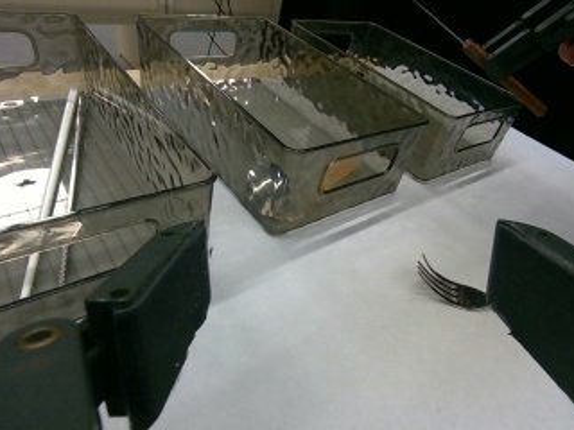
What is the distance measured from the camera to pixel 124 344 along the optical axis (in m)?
0.064

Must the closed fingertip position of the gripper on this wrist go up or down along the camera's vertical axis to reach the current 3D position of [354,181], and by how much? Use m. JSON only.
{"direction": "up", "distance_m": 0.035}

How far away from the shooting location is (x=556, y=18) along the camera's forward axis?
0.880 ft

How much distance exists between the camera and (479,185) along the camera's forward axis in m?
0.410

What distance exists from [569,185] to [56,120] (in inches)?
21.97

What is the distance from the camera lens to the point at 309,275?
271 millimetres

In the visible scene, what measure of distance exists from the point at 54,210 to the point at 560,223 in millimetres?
453

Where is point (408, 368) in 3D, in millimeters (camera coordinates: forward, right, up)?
(227, 73, -92)

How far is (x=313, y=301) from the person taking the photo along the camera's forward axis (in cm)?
25.4

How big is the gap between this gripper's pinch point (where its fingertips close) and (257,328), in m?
0.139

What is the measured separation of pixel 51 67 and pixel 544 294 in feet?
1.388

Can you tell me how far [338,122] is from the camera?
1.360 feet

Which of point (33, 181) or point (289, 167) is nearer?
point (289, 167)

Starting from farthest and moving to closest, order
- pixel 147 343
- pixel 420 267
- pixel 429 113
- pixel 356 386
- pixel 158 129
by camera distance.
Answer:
pixel 429 113, pixel 420 267, pixel 158 129, pixel 356 386, pixel 147 343

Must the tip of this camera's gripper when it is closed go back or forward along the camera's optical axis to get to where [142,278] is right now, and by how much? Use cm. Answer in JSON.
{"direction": "back", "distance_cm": 4.2}

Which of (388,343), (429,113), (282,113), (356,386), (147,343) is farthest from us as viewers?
(282,113)

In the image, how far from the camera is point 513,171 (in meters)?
0.450

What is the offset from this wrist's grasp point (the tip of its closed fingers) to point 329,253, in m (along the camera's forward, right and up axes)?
(0.179, 0.013, -0.021)

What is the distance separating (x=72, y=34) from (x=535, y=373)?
45.4cm

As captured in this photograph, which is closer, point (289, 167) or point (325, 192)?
point (289, 167)

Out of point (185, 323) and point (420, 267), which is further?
point (420, 267)

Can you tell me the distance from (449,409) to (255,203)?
18.6cm

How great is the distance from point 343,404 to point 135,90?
0.788 ft

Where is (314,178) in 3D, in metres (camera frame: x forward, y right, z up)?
(0.272, 0.020, 0.026)

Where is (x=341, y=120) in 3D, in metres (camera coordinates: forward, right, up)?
(0.409, 0.059, 0.100)

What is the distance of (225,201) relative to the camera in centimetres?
31.7

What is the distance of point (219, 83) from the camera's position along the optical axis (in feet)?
1.575
